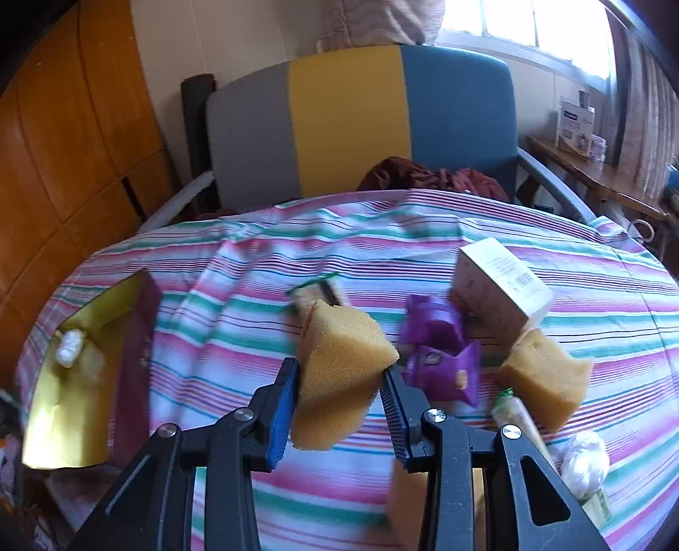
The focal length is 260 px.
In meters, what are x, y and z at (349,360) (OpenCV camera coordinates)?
(0.005, 0.026, 0.104)

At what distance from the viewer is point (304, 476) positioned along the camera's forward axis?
0.153m

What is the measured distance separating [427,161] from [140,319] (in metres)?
0.827

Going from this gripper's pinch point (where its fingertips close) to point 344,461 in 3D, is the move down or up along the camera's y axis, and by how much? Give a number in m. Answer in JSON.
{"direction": "down", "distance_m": 0.082}

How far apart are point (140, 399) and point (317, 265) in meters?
0.249

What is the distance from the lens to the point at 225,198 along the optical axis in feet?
3.077

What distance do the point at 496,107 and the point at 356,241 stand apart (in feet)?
2.428

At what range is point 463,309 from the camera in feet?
0.785

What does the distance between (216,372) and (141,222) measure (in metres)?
1.254

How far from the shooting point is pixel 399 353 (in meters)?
0.219

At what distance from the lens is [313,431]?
0.369 ft

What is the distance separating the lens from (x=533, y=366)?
145 millimetres

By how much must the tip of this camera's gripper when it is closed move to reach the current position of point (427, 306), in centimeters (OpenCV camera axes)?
(7.5, -2.7, 8.6)

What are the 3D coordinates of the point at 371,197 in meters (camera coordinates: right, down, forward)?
(0.054, -0.162, 0.408)

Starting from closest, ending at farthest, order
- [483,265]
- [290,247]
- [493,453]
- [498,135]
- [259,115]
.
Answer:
[493,453]
[483,265]
[290,247]
[498,135]
[259,115]

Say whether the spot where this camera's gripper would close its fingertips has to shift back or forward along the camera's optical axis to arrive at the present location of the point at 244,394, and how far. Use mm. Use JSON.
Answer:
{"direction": "forward", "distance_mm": 75}

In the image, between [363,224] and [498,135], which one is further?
[498,135]

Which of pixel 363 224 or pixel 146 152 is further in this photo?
pixel 146 152

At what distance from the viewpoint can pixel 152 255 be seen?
421 mm

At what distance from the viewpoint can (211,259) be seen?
0.339 meters

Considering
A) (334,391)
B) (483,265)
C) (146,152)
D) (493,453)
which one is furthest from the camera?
(146,152)

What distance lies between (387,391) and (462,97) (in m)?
0.873

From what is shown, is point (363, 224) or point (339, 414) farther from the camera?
point (363, 224)

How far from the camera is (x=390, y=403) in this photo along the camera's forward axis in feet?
0.298

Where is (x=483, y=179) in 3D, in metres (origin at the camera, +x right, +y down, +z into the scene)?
(0.379, -0.305, 0.553)

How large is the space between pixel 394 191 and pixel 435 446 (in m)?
0.399

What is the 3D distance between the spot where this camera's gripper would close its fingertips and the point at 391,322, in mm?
123
